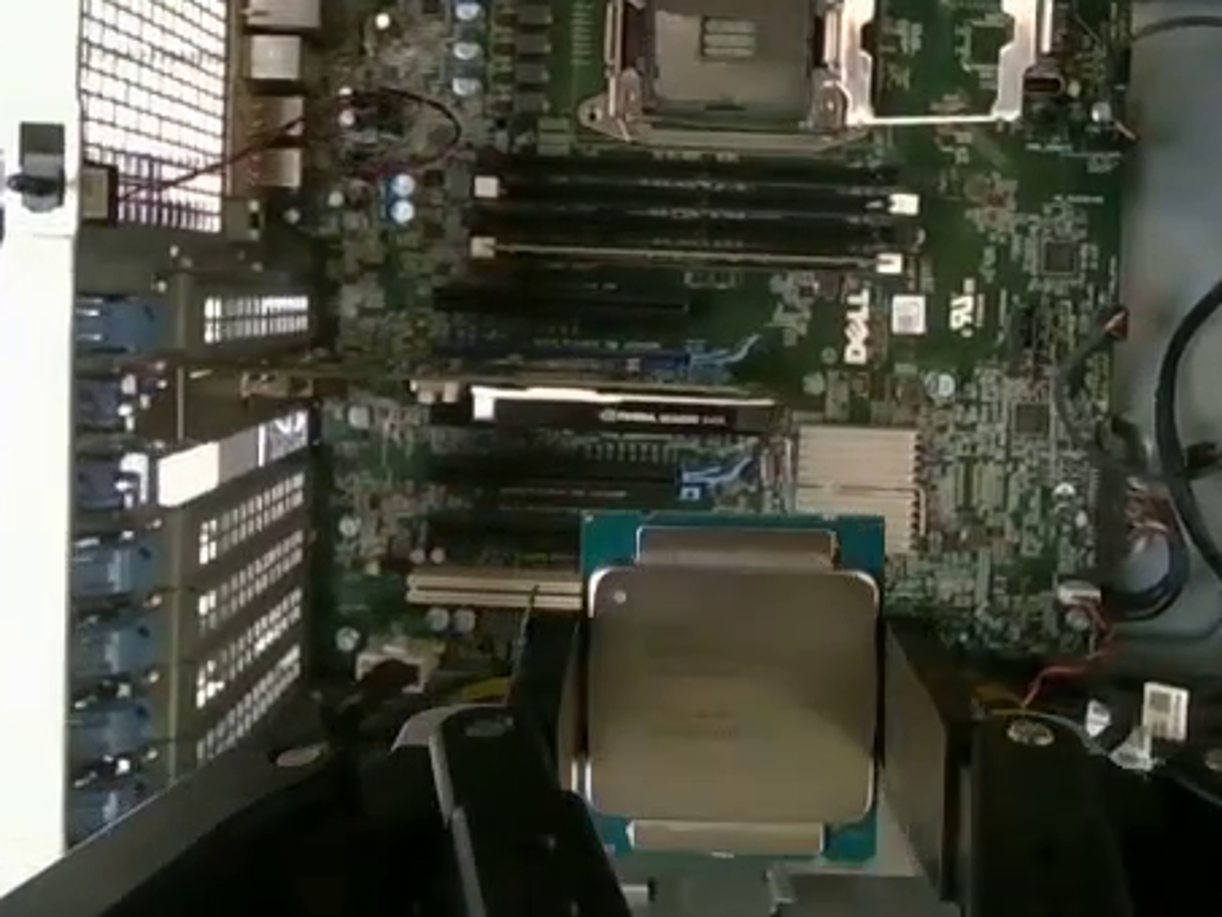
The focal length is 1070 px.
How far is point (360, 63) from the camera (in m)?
0.38
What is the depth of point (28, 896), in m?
0.08
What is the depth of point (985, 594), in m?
0.39
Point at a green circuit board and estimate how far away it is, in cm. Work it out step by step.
Position in the image: (559, 254)
Edges: (309, 223), (1118, 237)
Apparent span = sqrt((1118 - 309)^2 + (237 - 223)^2) = 809 px
True span ≈ 29.0 cm
Depth = focal length * true span / apparent span = 1070 * 29.0 / 809 = 38.4 cm
